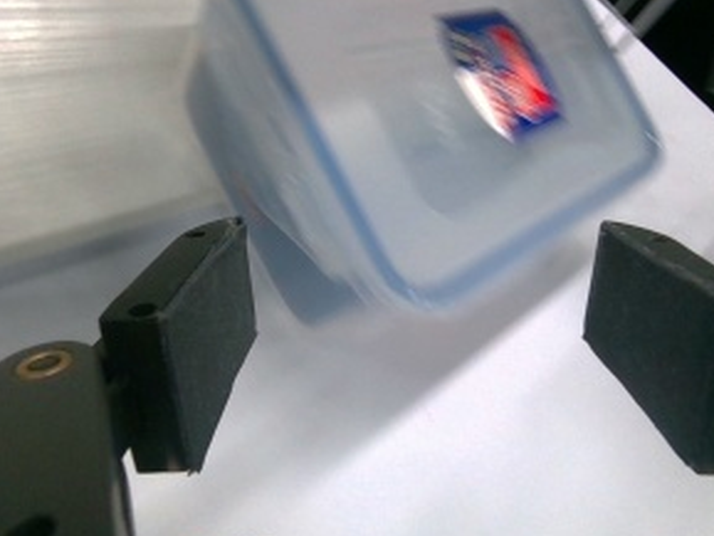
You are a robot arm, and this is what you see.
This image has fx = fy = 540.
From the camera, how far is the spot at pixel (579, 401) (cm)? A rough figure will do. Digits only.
23
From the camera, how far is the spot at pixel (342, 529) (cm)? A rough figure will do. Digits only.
17
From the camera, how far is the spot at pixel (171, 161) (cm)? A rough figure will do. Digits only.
21
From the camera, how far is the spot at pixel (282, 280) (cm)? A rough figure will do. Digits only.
21
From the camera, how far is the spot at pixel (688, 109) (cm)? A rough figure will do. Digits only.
46
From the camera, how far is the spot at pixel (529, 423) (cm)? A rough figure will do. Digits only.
22
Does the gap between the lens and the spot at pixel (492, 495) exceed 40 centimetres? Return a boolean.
False
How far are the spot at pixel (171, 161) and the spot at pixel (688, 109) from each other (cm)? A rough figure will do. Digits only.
46
